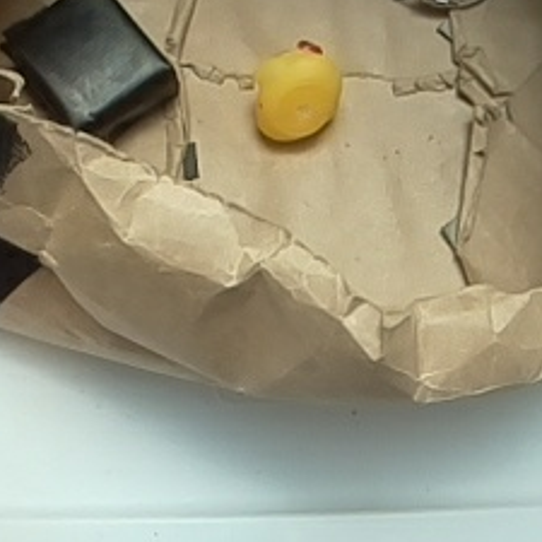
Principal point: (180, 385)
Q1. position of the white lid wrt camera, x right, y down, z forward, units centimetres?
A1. (4.0, 3.1, 28.4)

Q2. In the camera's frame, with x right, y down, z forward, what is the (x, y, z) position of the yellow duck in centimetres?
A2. (4.0, -10.1, 27.5)

